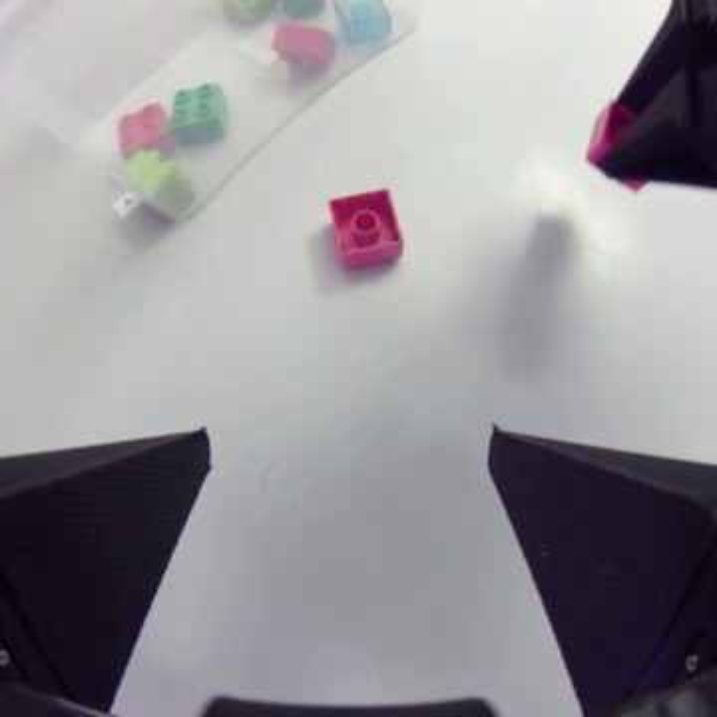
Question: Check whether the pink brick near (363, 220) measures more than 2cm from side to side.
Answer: Yep.

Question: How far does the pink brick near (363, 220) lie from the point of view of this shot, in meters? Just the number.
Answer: 0.223

